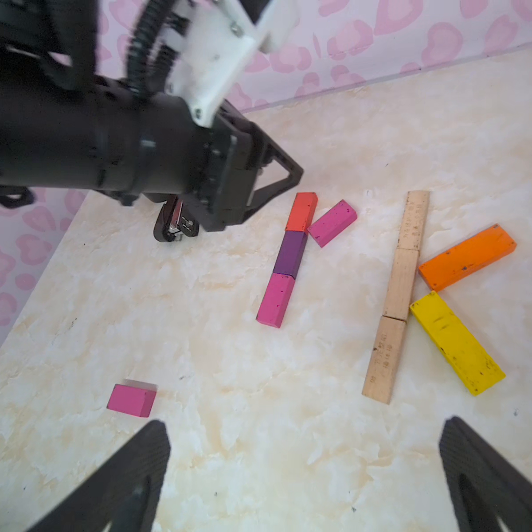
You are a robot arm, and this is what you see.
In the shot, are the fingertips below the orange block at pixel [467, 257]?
yes
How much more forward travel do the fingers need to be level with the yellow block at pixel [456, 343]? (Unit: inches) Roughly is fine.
6 in
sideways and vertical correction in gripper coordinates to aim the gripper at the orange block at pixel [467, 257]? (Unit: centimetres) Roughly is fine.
17 cm right, then 4 cm down
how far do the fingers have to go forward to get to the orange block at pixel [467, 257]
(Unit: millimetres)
215 mm
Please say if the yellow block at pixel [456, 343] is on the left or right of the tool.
right
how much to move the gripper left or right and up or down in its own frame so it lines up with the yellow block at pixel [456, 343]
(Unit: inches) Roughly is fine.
6 in right, then 4 in down
